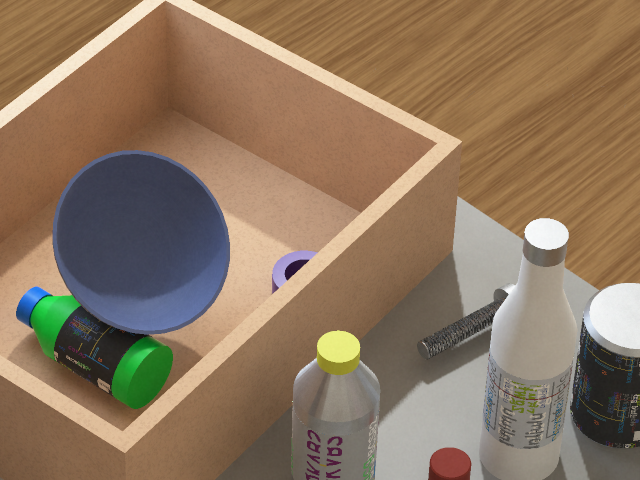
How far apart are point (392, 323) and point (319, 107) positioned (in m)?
0.18

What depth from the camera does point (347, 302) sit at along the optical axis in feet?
6.21

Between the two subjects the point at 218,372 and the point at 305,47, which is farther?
the point at 305,47

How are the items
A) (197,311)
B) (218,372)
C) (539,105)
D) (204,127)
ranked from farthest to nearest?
(539,105) → (204,127) → (197,311) → (218,372)

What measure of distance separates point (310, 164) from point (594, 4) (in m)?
1.48

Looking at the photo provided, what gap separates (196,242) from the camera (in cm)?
192.1

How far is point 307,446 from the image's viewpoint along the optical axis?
70.10 inches

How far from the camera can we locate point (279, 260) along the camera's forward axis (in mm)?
1973

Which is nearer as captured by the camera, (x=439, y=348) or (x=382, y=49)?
(x=439, y=348)

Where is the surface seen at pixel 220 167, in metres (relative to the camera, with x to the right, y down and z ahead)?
(-0.082, -0.060, 2.074)

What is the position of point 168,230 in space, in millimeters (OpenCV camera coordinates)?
(-117, -7, 1927)

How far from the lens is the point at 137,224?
1922 mm

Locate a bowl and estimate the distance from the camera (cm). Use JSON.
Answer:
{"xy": [141, 242], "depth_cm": 191.9}

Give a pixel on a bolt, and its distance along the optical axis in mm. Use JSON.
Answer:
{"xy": [463, 326], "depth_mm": 1929}

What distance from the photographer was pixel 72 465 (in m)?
1.76

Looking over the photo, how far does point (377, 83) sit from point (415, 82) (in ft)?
0.17

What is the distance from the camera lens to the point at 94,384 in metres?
1.88

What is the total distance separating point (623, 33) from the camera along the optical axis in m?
3.41

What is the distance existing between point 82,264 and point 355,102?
9.95 inches
